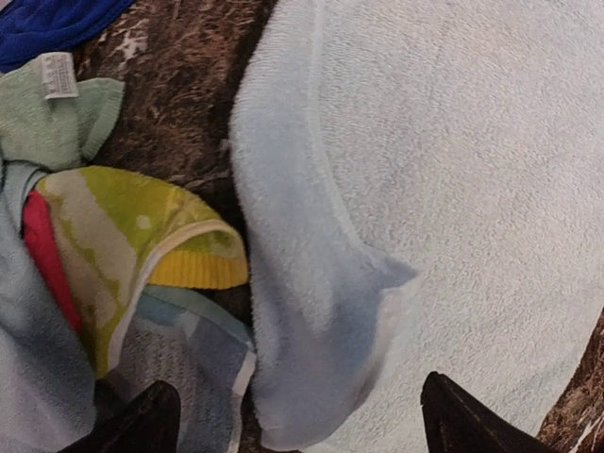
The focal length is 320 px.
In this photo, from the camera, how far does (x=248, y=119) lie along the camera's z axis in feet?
0.452

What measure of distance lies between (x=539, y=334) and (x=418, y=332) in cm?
8.2

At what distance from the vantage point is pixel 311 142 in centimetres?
16.6

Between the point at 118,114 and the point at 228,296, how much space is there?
0.453 ft

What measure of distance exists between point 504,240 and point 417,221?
54mm

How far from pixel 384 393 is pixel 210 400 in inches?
4.07

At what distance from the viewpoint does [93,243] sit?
0.153 meters

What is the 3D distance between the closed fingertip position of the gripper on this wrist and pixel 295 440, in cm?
9.1

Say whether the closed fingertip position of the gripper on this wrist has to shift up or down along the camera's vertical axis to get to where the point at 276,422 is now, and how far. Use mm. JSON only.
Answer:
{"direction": "down", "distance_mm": 55}

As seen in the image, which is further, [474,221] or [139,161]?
[139,161]

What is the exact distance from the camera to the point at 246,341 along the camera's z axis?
0.530 ft

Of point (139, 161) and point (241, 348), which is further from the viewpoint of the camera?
point (139, 161)

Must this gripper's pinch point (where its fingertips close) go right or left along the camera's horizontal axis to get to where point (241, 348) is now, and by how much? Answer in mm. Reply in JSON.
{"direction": "left", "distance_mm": 29}

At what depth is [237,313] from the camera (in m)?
0.177

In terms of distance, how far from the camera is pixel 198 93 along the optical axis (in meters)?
0.177

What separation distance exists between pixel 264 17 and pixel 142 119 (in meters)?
0.100

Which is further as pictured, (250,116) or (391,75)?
(391,75)

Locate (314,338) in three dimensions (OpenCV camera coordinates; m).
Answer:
(0.010, 0.055, 0.153)

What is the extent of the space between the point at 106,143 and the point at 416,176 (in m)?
0.194

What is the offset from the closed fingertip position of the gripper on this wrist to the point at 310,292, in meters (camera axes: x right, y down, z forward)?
(0.005, -0.023, 0.061)

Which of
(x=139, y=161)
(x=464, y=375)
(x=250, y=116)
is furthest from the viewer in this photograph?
(x=139, y=161)

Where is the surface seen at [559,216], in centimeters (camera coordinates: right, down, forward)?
(15.7, -0.6, 14.7)

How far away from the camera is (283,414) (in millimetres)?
158

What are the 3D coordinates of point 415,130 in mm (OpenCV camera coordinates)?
(65, -51, 158)

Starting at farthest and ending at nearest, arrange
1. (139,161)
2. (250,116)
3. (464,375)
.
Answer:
(139,161), (464,375), (250,116)

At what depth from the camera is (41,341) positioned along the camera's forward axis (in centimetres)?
12.4

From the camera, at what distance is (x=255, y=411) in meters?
0.170
